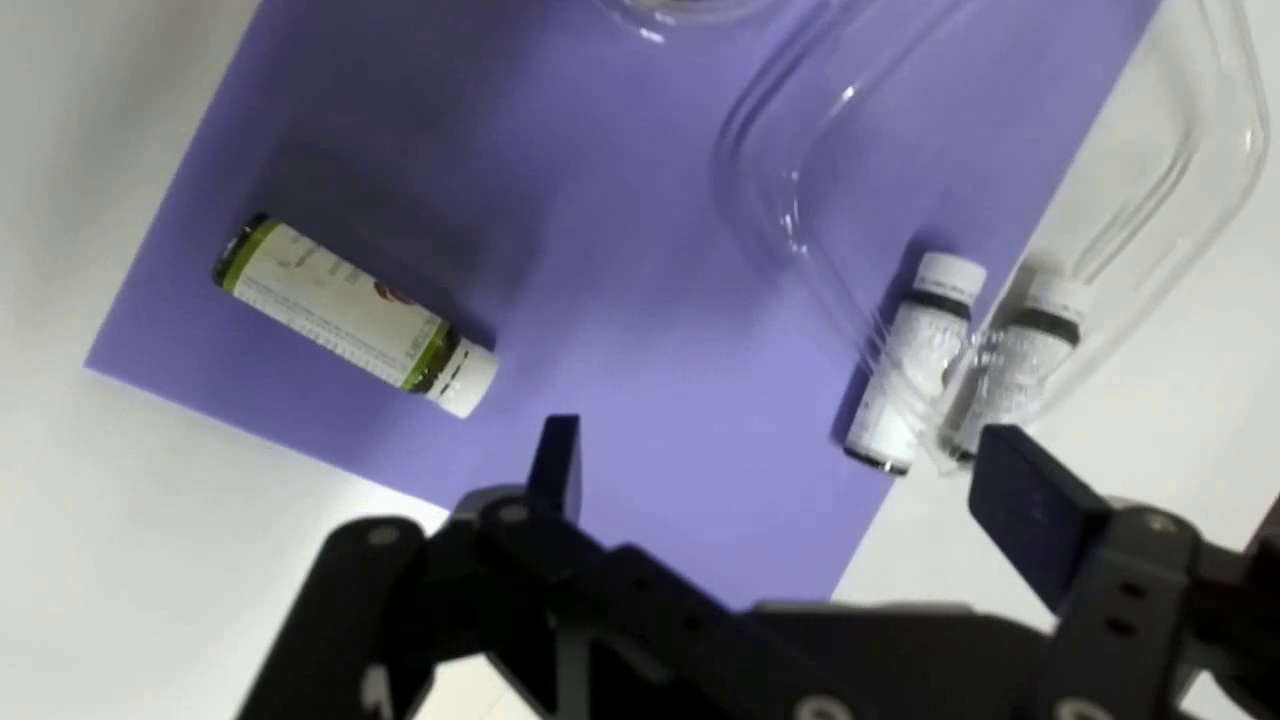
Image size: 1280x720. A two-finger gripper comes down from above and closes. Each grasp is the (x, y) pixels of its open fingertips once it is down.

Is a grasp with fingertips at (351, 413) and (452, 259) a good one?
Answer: Yes

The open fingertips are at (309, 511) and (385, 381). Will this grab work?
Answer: No

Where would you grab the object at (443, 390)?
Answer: [[326, 381], [412, 252]]

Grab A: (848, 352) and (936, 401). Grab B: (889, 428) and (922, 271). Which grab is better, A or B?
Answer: A

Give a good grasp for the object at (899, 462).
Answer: [[851, 472], [950, 245]]

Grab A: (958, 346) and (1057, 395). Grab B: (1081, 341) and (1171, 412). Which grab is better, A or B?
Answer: A

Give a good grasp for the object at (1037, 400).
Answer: [[965, 310], [1075, 371]]

